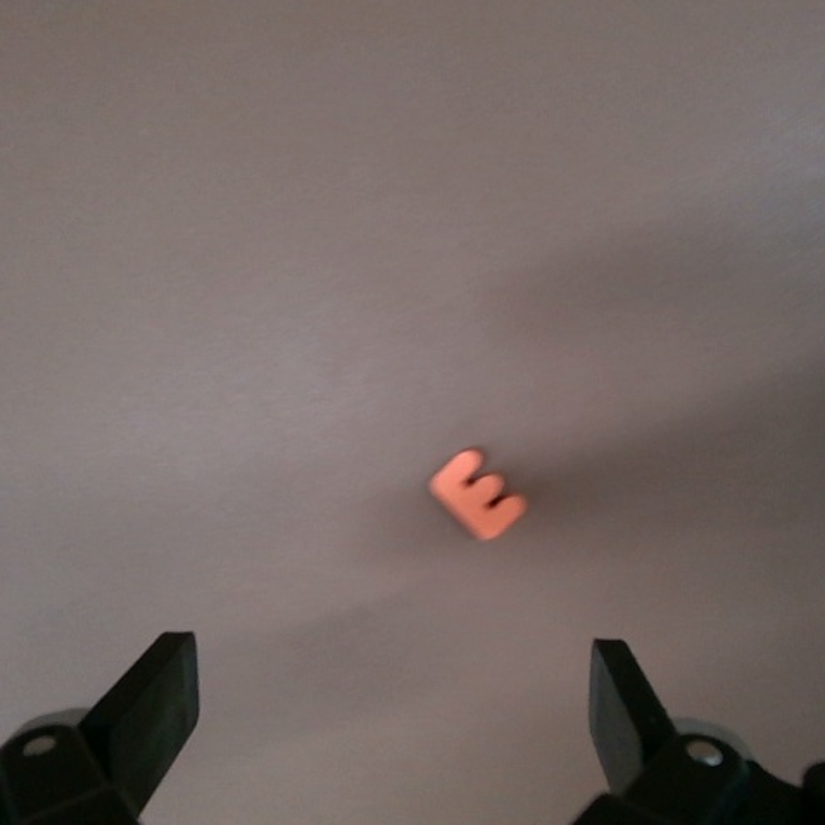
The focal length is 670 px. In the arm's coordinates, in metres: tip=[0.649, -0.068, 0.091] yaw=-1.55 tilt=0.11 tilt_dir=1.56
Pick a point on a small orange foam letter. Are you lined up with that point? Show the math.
Small orange foam letter: pixel (475, 501)
Going straight down, the gripper lands at: (438, 557)
Offset right in the image ≈ 0.016 m
Offset up in the image ≈ 0.025 m
Image right, in the arm's axes = (cos(yaw), sin(yaw)) = (cos(-1.55), sin(-1.55)) = (0.021, -1.000)
Image up, in the arm's axes = (-sin(yaw), cos(yaw)) = (1.000, 0.021)
Move = offset right · image right + offset up · image up = 0.016 · (0.021, -1.000) + 0.025 · (1.000, 0.021) = (0.025, -0.015) m
New position = tip + move = (0.649, -0.068) + (0.025, -0.015) = (0.674, -0.083) m
Distance to move = √(0.025² + (-0.015)²) = 0.029 m
Lined up (within 0.02 m)? 0.029 ≥ 0.02, so no
